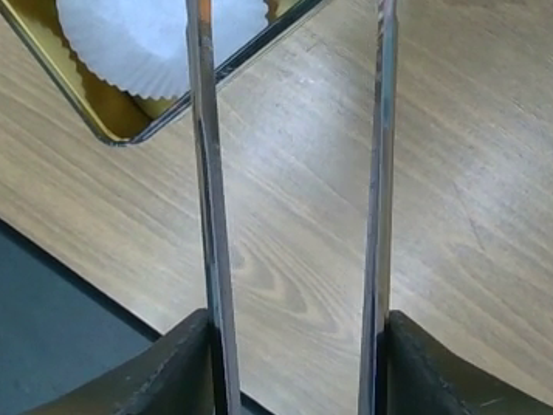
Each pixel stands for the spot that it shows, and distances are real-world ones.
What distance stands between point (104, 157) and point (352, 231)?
13.4 cm

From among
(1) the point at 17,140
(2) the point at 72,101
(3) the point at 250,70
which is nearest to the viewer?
(2) the point at 72,101

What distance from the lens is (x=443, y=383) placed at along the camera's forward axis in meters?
0.088

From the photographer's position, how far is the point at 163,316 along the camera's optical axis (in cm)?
34.5

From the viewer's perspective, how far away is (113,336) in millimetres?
353

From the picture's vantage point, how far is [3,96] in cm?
32.1

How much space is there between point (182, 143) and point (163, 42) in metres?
0.050

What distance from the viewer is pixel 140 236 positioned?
13.06 inches

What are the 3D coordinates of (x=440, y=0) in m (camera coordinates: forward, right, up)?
(0.263, 0.072, 0.090)

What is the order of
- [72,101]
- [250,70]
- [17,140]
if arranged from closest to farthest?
[72,101] → [250,70] → [17,140]

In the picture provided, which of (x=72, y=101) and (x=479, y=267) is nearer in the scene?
(x=72, y=101)

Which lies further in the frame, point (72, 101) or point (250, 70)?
point (250, 70)

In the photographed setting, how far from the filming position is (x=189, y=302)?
33.9 centimetres

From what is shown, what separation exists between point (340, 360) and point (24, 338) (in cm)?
19.0

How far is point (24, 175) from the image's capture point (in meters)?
0.334

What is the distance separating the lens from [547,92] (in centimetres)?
26.5

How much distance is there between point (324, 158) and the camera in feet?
0.973

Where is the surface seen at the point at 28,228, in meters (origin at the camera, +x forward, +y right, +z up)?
(0.344, -0.139, -0.012)

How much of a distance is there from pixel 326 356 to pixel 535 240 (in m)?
0.127

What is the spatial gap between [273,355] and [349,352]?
0.141 feet

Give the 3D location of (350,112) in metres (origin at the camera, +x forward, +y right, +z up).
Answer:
(0.287, 0.035, 0.045)

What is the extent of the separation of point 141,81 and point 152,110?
0.046ft
